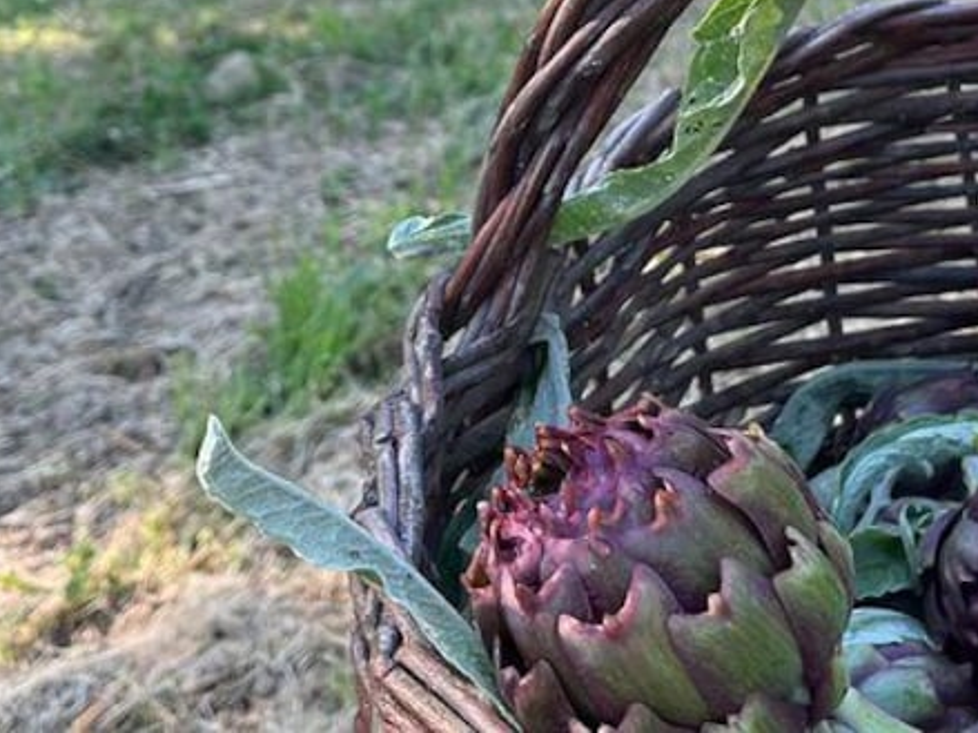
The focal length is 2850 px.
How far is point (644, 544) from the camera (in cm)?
65.5
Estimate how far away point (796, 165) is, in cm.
91.7
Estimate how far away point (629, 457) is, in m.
0.667
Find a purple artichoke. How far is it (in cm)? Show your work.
Pixel: (660, 580)
Opposite edges: (482, 540), (847, 620)
Apparent size = √((847 − 482)² + (620 − 540)²) = 374 px
Real size ≈ 8.6 cm
Distance = focal length × real size ÷ apparent size = 2850 × 8.6 ÷ 374 = 65.5 cm
